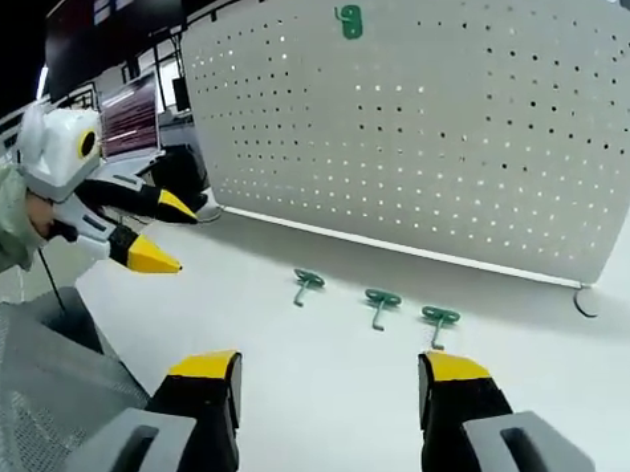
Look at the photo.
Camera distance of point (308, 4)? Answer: 0.258 m
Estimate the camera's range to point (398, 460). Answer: 0.169 m
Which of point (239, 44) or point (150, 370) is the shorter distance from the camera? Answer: point (150, 370)
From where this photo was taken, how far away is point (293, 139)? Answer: 0.387 m
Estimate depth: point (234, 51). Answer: 0.347 m
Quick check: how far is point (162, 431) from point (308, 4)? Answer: 0.393 m
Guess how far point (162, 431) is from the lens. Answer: 0.050 m
